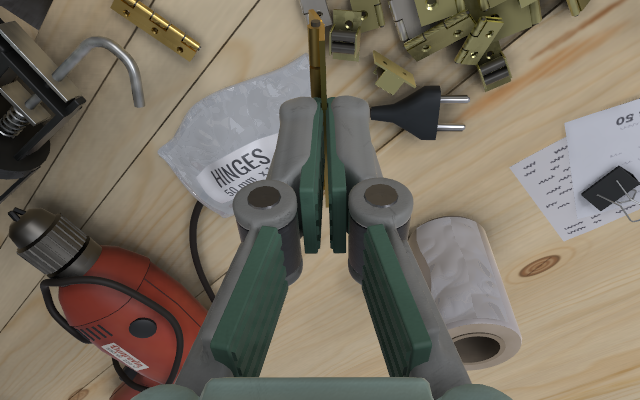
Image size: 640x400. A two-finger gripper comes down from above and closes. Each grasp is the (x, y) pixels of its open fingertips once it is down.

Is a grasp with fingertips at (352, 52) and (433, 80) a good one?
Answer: No

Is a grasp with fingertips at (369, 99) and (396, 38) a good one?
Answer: Yes

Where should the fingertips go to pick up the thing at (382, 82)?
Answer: [[371, 95], [406, 49]]

